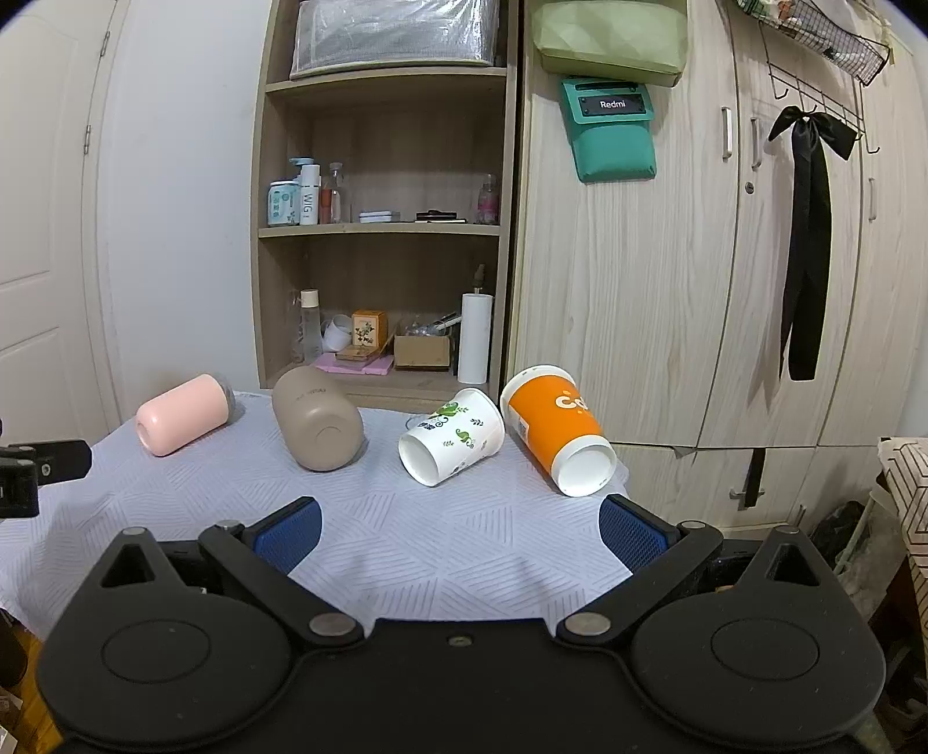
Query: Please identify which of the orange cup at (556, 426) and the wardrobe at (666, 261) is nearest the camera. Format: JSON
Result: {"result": "orange cup"}
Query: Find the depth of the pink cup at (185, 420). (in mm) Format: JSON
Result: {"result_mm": 391}
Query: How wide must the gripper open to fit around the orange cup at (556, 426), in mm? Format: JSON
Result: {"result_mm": 70}
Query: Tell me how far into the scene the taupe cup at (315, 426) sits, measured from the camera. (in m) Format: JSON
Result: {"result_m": 0.363}
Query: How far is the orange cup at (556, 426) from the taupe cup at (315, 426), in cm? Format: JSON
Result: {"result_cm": 21.5}
